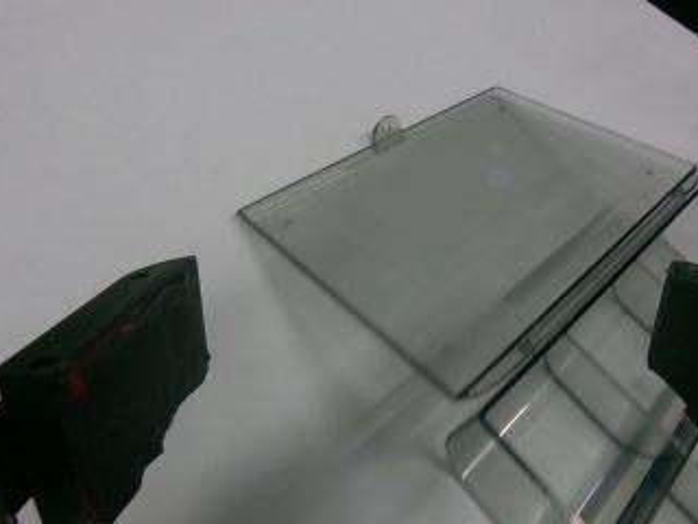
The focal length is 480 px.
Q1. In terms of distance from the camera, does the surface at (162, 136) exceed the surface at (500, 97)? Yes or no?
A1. No

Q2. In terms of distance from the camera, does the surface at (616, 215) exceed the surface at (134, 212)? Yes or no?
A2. Yes

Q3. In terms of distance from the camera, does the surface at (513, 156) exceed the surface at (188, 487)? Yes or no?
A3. Yes

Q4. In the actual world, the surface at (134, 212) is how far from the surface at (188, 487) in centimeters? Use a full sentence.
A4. A string stretched from the surface at (134, 212) to the surface at (188, 487) would measure 11.3 cm.

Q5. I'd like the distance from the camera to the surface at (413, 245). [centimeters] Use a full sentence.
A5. The image puts the surface at (413, 245) at a depth of 21.9 cm.

